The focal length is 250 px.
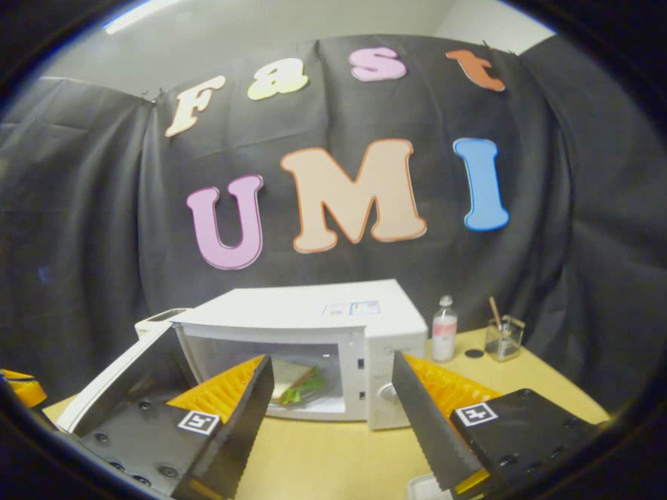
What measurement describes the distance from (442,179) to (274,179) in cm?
46.8

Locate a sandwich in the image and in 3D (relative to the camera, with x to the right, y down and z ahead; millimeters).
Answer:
(296,378), at (-72, 286, 406)

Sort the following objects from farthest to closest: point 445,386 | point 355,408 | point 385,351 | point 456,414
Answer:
1. point 355,408
2. point 385,351
3. point 445,386
4. point 456,414

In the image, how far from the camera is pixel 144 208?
68.1 cm

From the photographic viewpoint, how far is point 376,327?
0.269 metres

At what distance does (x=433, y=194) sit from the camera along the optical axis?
593 mm

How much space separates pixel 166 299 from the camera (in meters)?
0.716

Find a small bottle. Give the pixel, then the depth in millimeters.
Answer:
[444,330], 482 millimeters

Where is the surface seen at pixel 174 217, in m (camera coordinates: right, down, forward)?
(-0.541, -0.130, 0.690)

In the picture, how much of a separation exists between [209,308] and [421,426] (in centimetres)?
43.7

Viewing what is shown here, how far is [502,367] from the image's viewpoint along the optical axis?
0.402m

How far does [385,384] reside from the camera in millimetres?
265

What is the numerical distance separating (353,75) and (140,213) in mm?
933

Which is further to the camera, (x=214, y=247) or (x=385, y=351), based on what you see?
(x=214, y=247)

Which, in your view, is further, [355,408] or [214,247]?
[214,247]

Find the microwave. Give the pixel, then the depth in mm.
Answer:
(326, 311), 362 mm

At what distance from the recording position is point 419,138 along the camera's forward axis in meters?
0.587

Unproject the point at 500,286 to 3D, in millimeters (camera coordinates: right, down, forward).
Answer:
(502, 119, 592)

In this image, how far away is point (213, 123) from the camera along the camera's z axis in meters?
0.660

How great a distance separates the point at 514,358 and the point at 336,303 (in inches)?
19.46

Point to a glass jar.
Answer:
[502,339]
